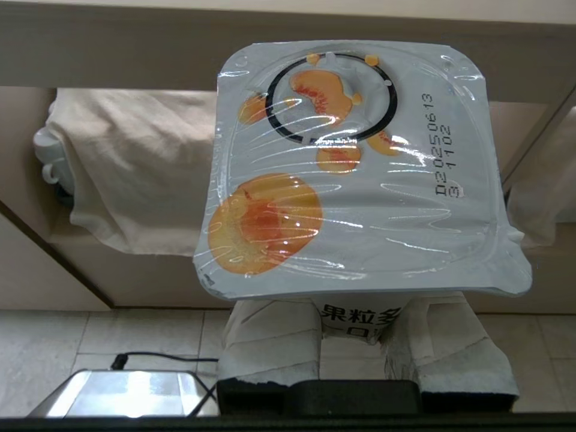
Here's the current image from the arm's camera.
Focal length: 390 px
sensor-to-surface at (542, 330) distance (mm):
1110
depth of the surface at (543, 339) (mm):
1099
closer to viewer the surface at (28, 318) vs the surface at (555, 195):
surface at (555, 195)
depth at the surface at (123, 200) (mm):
785
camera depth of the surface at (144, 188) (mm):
773
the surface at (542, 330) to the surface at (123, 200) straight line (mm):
1186
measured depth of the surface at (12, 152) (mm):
697
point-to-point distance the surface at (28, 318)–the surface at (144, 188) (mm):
684
